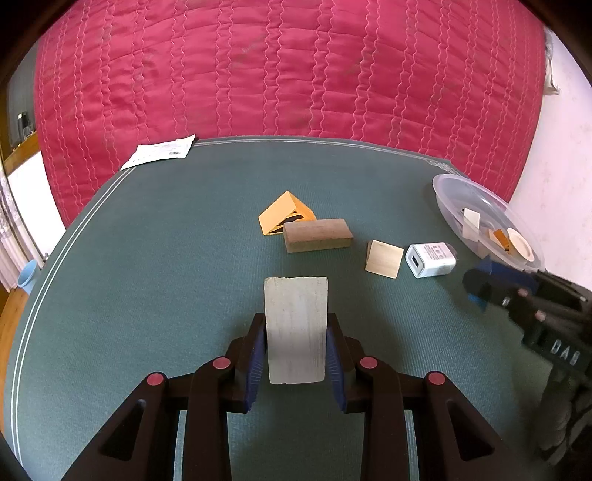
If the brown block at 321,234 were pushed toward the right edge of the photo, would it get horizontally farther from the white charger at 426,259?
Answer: No.
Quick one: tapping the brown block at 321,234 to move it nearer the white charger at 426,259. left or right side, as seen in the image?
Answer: Left.
